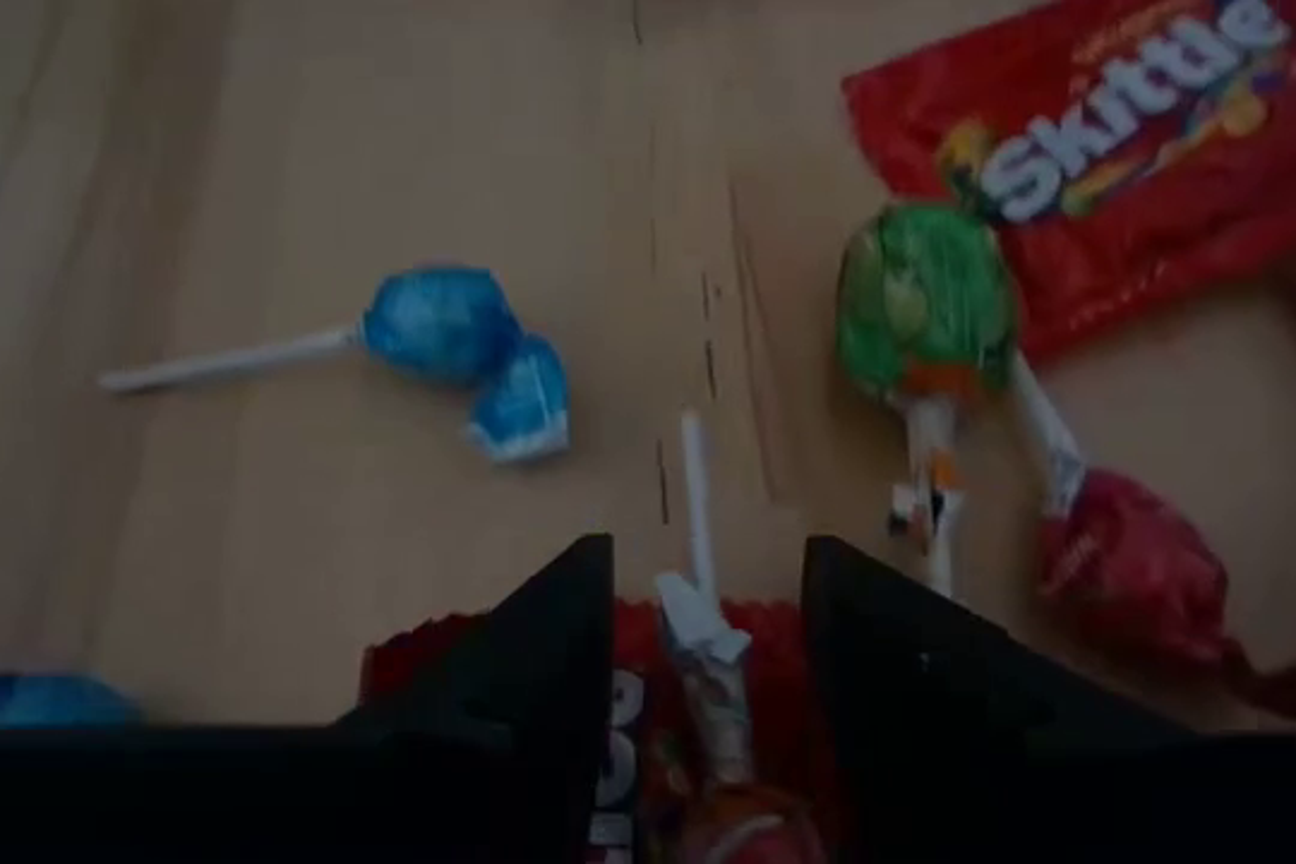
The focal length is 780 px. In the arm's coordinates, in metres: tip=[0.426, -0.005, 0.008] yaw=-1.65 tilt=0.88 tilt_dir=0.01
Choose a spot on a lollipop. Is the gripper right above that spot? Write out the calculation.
Lollipop: at (714, 805)
Where the gripper would land: (722, 592)
Error right in the image ≈ -0.002 m
Error up in the image ≈ -0.029 m
Image right, in the arm's axes = (cos(yaw), sin(yaw)) = (cos(-1.65), sin(-1.65)) = (-0.079, -0.997)
Image up, in the arm's axes = (-sin(yaw), cos(yaw)) = (0.997, -0.079)
Move = error right * image right + error up * image up = -0.002 * (-0.079, -0.997) + (-0.029) * (0.997, -0.079) = (-0.029, 0.004) m
New position = tip + move = (0.426, -0.005) + (-0.029, 0.004) = (0.397, -0.001) m
Length of the move = sqrt((-0.029)^2 + 0.004^2) = 0.029 m
Lined up (within 0.02 m)? 0.029 >= 0.02, so no
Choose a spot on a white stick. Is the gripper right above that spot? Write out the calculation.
White stick: at (699, 519)
Where the gripper would land: (722, 592)
Error right in the image ≈ -0.003 m
Error up in the image ≈ 0.012 m
Image right, in the arm's axes = (cos(yaw), sin(yaw)) = (cos(-1.65), sin(-1.65)) = (-0.079, -0.997)
Image up, in the arm's axes = (-sin(yaw), cos(yaw)) = (0.997, -0.079)
Move = error right * image right + error up * image up = -0.003 * (-0.079, -0.997) + 0.012 * (0.997, -0.079) = (0.012, 0.002) m
New position = tip + move = (0.426, -0.005) + (0.012, 0.002) = (0.438, -0.003) m
Length of the move = sqrt(0.012^2 + 0.002^2) = 0.012 m
Lined up (within 0.02 m)? 0.012 < 0.02, so yes
